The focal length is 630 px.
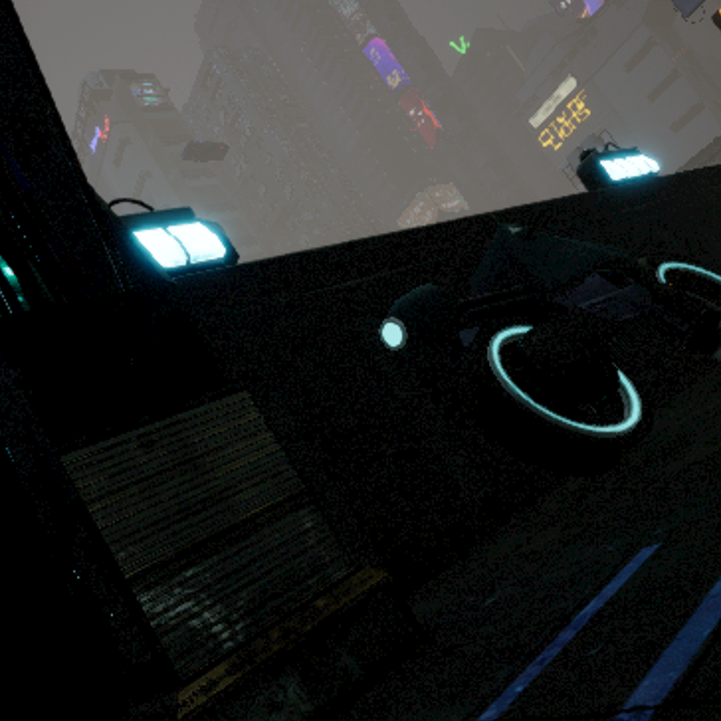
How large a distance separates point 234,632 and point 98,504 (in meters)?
0.50

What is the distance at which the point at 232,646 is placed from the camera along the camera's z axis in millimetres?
1555

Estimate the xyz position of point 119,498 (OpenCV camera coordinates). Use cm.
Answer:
(-65, 37, 161)

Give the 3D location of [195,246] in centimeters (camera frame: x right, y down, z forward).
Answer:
(-89, -59, 344)

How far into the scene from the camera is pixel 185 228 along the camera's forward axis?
3.53 meters

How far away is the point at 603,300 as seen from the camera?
3.86 metres

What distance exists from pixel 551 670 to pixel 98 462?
4.00 ft

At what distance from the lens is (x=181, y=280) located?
3341 mm

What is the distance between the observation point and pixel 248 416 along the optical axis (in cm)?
199

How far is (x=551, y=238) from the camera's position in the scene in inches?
163

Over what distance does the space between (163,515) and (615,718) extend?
121 centimetres

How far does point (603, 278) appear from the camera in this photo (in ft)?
13.9

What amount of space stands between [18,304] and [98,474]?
799 mm

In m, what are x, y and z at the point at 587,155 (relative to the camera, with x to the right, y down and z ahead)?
(2.27, -2.02, 7.23)

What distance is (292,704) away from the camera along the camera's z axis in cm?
151

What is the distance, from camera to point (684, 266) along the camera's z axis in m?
5.03
